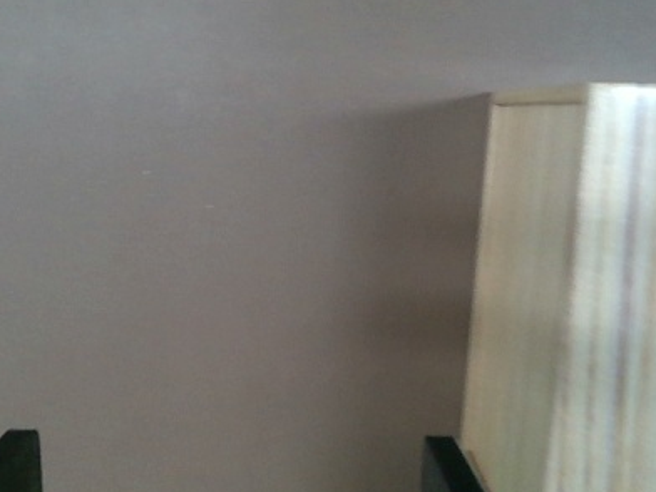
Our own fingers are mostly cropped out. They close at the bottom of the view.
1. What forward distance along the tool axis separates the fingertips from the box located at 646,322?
Approx. 22.2 cm
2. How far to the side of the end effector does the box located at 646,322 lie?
23.4 cm right
